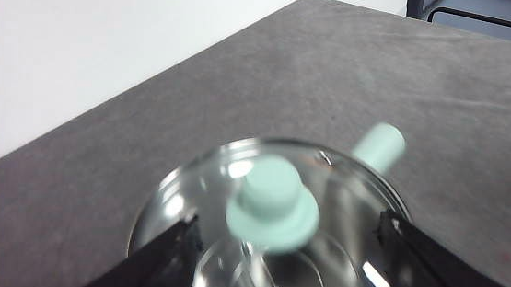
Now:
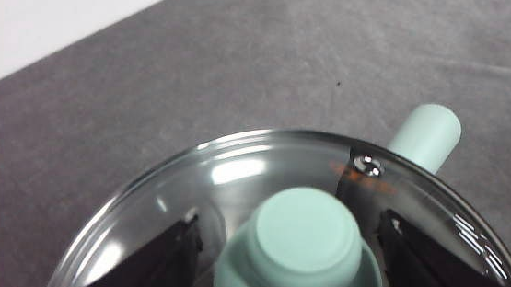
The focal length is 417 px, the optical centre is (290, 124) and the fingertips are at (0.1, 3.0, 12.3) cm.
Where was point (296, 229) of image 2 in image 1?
[268, 176]
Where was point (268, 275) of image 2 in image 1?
[253, 197]
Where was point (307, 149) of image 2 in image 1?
[287, 152]
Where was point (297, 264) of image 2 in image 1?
[267, 187]
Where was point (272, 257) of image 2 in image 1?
[255, 187]
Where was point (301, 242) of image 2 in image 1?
[270, 181]
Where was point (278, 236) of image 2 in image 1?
[258, 179]
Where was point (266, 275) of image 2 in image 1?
[252, 198]
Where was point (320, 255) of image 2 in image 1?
[280, 186]
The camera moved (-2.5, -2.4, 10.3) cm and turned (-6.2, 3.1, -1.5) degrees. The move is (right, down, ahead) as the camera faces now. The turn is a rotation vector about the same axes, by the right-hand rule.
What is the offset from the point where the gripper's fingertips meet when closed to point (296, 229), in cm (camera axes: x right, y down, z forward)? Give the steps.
Match in image 1: (268, 176)
Lens distortion: small
Without the rotation = (268, 176) rotated by (6.2, -3.1, 1.5) degrees = (245, 130)
Shift in y = 130 - 229 = -99 px
Pixels from centre = 130 - 124 = 6 px
Depth = (focal length * move down - pixels from centre * move ahead) / shift = (417 * (-2.4) - 6 * 10.3) / (-99) = (-1000.8 - 61.8) / (-99) = -1062.6 / (-99) = 10.7 cm
Right of the camera = (x - centre x) * depth / focal length = (296 - 290) * 10.7 / 417 = 0.2 cm
Down from the camera = (y - centre y) * depth / focal length = (229 - 124) * 10.7 / 417 = 2.7 cm
Offset = (right, down, depth) - fingertips = (0.2, 2.7, 10.7) - (0.1, 3.0, 12.3) = (0.1, -0.3, -1.6) cm
Would the fingertips close on that exact spot? yes
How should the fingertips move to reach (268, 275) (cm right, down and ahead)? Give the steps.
Match in image 1: (253, 197)
Lens distortion: small
Without the rotation = (253, 197) rotated by (6.2, -3.1, 1.5) degrees = (229, 150)
Shift in y = 150 - 275 = -125 px
Pixels from centre = 150 - 124 = 26 px
Depth = (focal length * move down - pixels from centre * move ahead) / shift = (417 * (-2.4) - 26 * 10.3) / (-125) = (-1000.8 - 267.8) / (-125) = -1268.6 / (-125) = 10.1 cm
Right of the camera = (x - centre x) * depth / focal length = (268 - 290) * 10.1 / 417 = -0.5 cm
Down from the camera = (y - centre y) * depth / focal length = (275 - 124) * 10.1 / 417 = 3.7 cm
Offset = (right, down, depth) - fingertips = (-0.5, 3.7, 10.1) - (0.1, 3.0, 12.3) = (-0.6, 0.7, -2.2) cm
Would the fingertips close on that exact spot? yes
